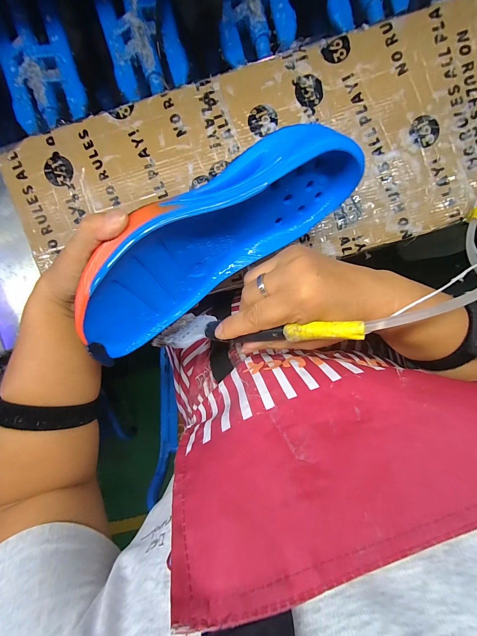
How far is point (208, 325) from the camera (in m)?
0.199
